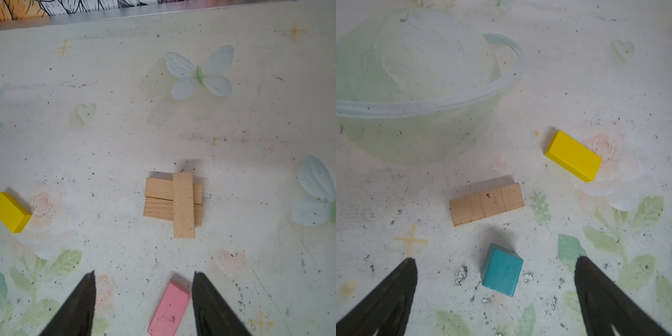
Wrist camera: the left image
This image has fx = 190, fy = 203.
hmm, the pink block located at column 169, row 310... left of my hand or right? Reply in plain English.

Horizontally, the pink block located at column 169, row 310 is offset from the gripper to the right.

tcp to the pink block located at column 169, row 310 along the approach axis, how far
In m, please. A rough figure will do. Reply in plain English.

The forward offset of the pink block located at column 169, row 310 from the gripper's fingertips along the gripper's axis is 0.07 m.

